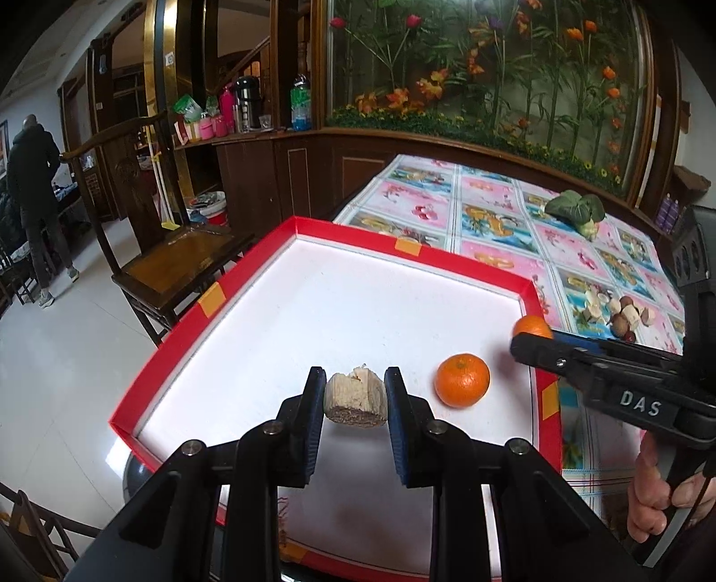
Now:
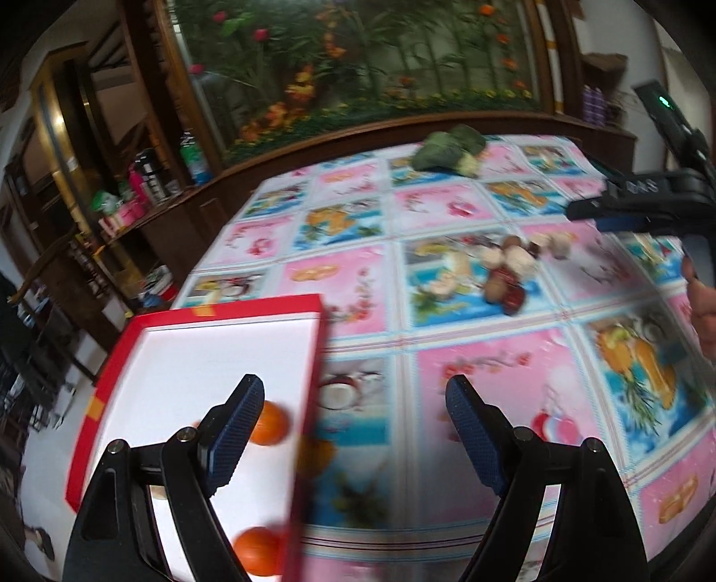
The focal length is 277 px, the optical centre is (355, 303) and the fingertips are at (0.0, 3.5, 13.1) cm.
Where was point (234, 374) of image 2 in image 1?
[449, 321]
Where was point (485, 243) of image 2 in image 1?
[606, 294]
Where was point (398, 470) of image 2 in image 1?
[585, 427]
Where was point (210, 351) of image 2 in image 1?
[408, 289]
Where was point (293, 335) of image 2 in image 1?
[499, 307]
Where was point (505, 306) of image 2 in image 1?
[626, 339]
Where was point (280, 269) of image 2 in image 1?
[458, 243]
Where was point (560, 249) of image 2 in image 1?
[646, 319]
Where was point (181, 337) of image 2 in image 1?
[354, 261]
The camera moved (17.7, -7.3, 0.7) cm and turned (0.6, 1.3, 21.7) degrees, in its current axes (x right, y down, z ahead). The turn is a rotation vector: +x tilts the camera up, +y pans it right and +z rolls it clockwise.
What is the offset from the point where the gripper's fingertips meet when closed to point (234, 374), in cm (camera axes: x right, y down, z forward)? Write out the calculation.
Same point in image 1: (449, 321)
Lens distortion: too large to triangulate
Estimated depth ≈ 21.4 cm
Right of the camera ≈ -10.2 cm
Down from the camera ≈ 6.0 cm
Offset = (right, down, depth) - fingertips = (-10.2, 6.0, 21.4) - (0.0, 3.5, 13.1) = (-10.2, 2.5, 8.3) cm
Is that point where the fingertips would close? no
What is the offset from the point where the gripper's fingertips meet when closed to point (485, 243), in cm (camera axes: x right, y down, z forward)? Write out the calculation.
Same point in image 1: (606, 294)
Lens distortion: too large to triangulate
Estimated depth ≈ 26.6 cm
Right of the camera ≈ 13.8 cm
Down from the camera ≈ -6.4 cm
Offset = (right, down, depth) - fingertips = (13.8, -6.4, 26.6) - (0.0, 3.5, 13.1) = (13.8, -9.9, 13.5) cm
Is that point where the fingertips would close? no
